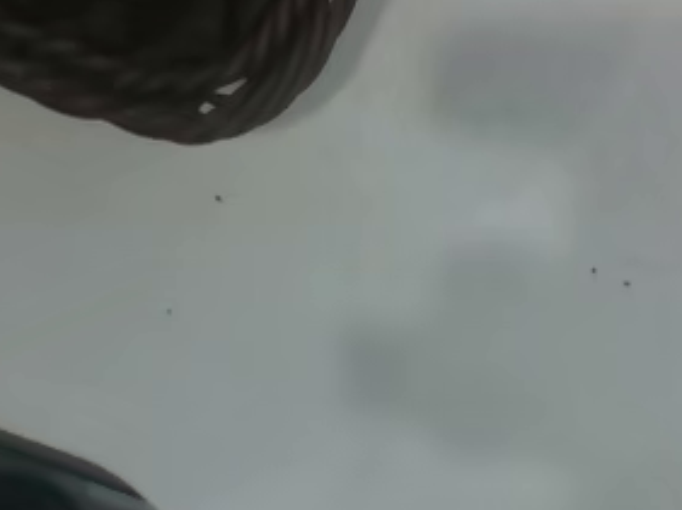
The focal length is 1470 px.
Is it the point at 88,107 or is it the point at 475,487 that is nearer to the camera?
the point at 88,107

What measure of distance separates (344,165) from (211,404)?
3.12 inches

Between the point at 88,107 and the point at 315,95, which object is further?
the point at 315,95

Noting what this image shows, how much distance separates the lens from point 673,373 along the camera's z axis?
416 millimetres

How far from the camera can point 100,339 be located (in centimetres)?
42.4

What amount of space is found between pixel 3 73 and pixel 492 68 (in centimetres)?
14.7

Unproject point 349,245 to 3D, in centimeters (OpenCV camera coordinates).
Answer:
(0.2, -0.3, 41.7)

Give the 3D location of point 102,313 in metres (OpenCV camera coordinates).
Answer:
(-0.069, 0.017, 0.423)

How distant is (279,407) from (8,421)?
8.0 centimetres

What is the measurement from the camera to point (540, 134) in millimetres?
412

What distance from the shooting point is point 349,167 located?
415 millimetres

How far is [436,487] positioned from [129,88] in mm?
165

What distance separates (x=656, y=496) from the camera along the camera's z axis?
42.0 cm

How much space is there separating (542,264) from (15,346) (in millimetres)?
154

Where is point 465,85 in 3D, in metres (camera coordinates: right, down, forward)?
(0.034, -0.047, 0.411)

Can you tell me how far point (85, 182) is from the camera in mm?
419

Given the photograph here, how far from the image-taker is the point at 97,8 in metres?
0.333

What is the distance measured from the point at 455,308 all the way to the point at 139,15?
13.2 cm

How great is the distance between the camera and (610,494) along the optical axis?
421mm

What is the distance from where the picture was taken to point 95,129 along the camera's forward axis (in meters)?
0.418

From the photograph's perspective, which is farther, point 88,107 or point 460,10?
point 460,10
